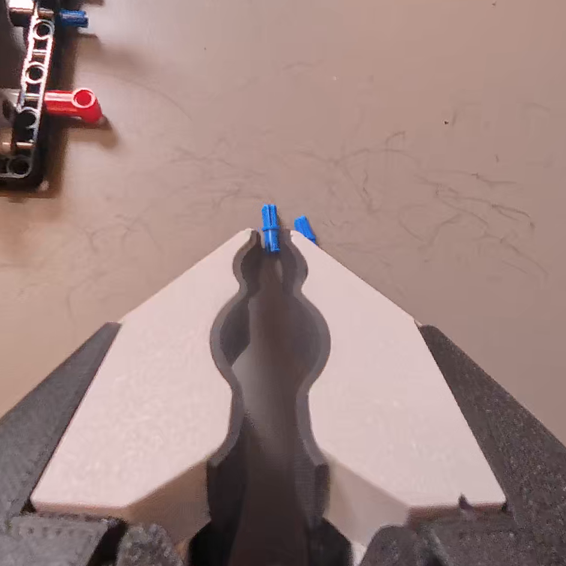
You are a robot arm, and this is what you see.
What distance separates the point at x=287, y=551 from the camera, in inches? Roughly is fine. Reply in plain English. The z-distance from the camera to the point at x=287, y=551 is 5 inches.
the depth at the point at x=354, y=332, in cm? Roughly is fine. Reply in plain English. From the viewpoint of this photo, the point at x=354, y=332 is 9 centimetres away.
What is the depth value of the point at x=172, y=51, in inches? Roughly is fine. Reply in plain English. The range from the camera to the point at x=172, y=51 is 7 inches.
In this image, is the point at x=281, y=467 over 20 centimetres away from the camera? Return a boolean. false
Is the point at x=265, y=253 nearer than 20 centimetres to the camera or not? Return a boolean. true
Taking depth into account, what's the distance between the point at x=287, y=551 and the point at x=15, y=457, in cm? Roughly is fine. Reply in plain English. The estimated distance from the point at x=15, y=457 to the point at x=287, y=551 is 10 centimetres.
